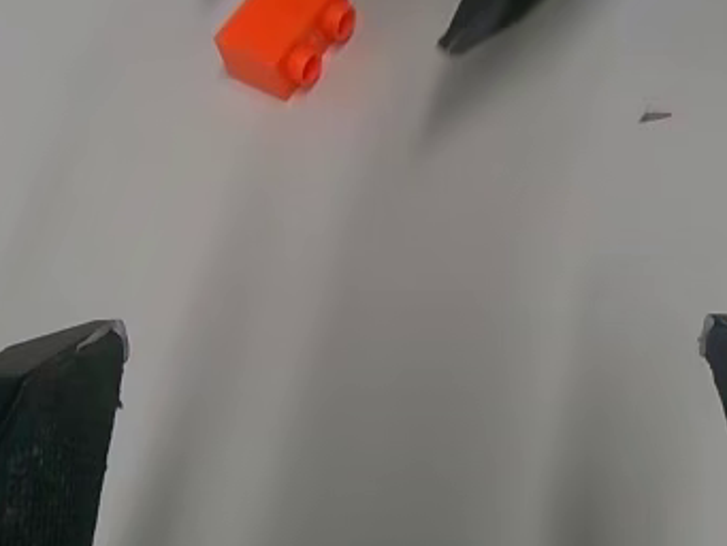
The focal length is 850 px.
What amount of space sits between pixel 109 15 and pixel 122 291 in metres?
0.086

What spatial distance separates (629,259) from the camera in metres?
0.178

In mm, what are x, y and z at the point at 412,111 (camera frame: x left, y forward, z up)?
(-12, 202, 38)

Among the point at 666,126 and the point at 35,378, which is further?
the point at 666,126

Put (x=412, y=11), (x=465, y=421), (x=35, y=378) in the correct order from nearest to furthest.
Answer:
(x=35, y=378) → (x=465, y=421) → (x=412, y=11)

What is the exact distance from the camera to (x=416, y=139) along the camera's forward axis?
0.650ft

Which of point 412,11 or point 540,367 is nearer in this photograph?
point 540,367

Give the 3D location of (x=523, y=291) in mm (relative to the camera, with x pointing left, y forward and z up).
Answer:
(-34, 178, -4)

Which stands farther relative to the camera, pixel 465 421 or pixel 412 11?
pixel 412 11

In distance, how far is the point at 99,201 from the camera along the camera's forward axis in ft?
0.669

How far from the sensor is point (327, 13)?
0.673 ft

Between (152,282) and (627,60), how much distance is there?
0.122 m

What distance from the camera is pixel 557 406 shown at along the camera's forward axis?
16.7cm

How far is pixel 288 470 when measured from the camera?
0.554 feet

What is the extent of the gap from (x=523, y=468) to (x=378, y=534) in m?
0.031

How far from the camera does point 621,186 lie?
185mm

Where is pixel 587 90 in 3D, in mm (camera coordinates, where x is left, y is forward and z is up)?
(-52, 196, 42)

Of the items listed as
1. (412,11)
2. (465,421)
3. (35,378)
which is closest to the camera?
(35,378)

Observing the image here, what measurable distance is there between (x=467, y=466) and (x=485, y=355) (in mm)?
23

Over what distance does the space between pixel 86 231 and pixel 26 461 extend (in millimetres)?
136

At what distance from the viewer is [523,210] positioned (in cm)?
18.6

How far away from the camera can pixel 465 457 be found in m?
0.165
